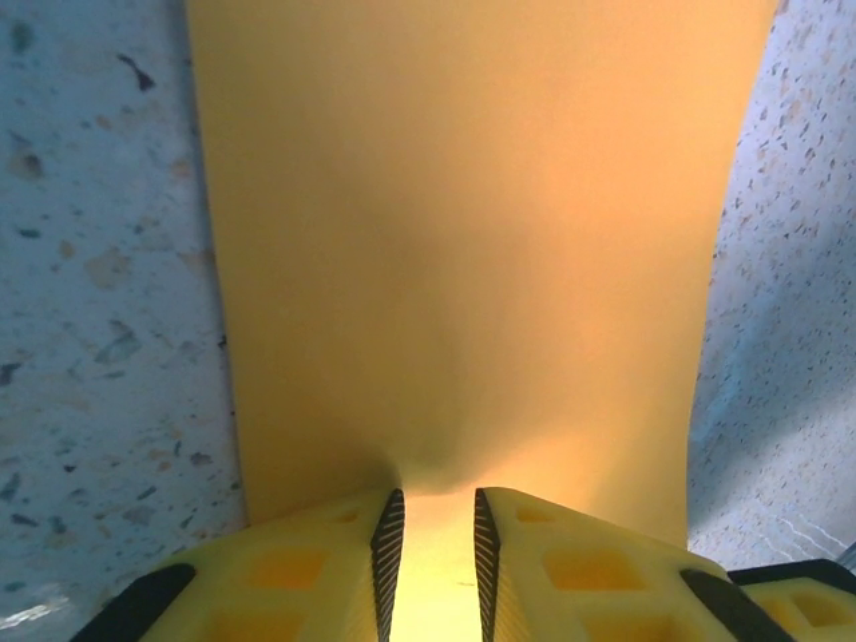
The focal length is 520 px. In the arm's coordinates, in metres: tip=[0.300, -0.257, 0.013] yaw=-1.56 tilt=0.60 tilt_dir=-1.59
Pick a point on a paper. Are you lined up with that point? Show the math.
Paper: pixel (455, 241)
Spot straight below the gripper: (423, 498)
Error right in the picture ≈ 0.006 m
Error up in the picture ≈ 0.048 m
Picture right, in the arm's axes = (cos(yaw), sin(yaw)) = (cos(-1.56), sin(-1.56)) = (0.011, -1.000)
Picture up, in the arm's axes = (-sin(yaw), cos(yaw)) = (1.000, 0.011)
Move = error right × picture right + error up × picture up = 0.006 × (0.011, -1.000) + 0.048 × (1.000, 0.011) = (0.048, -0.005) m
Target = tip + move = (0.300, -0.257) + (0.048, -0.005) = (0.348, -0.262) m
Distance to move = √(0.048² + (-0.005)²) = 0.048 m
Lined up (within 0.02 m)? 0.048 ≥ 0.02, so no
